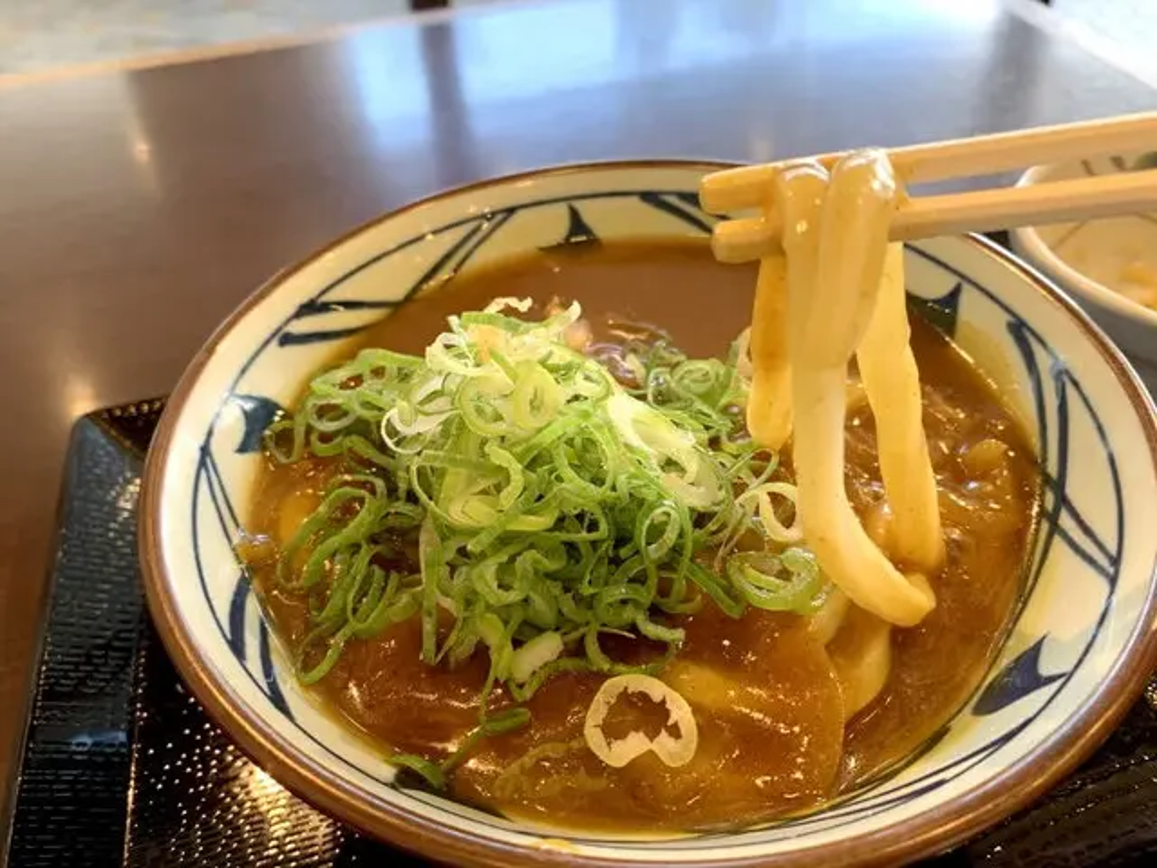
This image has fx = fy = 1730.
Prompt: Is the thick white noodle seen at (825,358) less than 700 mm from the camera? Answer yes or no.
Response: yes

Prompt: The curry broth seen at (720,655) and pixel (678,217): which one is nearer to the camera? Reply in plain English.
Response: Going with the curry broth seen at (720,655).

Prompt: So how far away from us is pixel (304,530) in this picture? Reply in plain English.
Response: Somewhere near 402 mm.

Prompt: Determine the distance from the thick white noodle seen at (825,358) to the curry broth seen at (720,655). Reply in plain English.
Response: About 78 mm apart.

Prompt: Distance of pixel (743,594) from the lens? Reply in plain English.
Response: 373 mm or so.

